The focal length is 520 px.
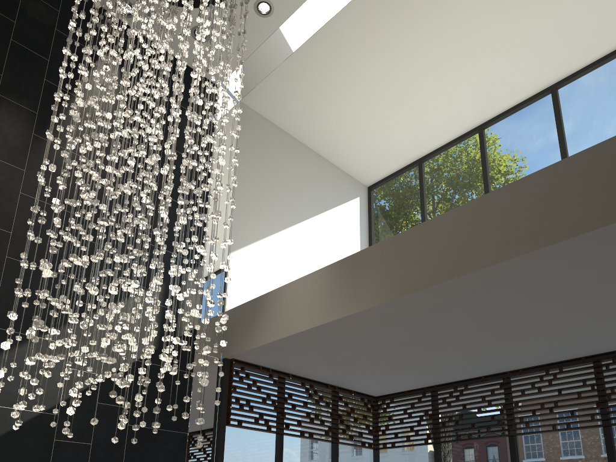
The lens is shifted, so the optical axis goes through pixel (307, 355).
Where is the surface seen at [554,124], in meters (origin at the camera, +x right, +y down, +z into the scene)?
(2.67, -2.51, 5.62)

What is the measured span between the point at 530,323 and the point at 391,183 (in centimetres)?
389

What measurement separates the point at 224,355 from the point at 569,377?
3.27m

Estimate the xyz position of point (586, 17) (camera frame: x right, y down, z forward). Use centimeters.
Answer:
(266, -323, 495)

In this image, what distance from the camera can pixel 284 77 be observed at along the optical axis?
5695 mm

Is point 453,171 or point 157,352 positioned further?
point 453,171

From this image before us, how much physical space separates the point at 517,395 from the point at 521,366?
11.8 inches

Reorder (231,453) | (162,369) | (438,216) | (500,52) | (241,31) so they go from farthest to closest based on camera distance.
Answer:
1. (500,52)
2. (231,453)
3. (241,31)
4. (438,216)
5. (162,369)

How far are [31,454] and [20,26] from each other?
3.53 m

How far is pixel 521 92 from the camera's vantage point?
5.83 metres

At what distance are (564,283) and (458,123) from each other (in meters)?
3.78

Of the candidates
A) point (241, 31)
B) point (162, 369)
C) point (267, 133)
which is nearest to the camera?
point (162, 369)

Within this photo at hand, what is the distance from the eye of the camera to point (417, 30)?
5115mm

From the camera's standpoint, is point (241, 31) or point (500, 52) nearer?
point (241, 31)

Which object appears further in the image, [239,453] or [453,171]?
[453,171]

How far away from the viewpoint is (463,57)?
17.7 feet

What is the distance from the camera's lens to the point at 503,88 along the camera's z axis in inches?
228

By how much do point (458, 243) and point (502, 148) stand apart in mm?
3430

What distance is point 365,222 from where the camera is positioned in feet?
24.0

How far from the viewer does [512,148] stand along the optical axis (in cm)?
594

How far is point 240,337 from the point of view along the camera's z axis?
4.92 metres

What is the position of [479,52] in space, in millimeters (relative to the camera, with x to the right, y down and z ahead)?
(1763, -3121, 5343)

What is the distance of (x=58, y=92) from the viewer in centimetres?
341
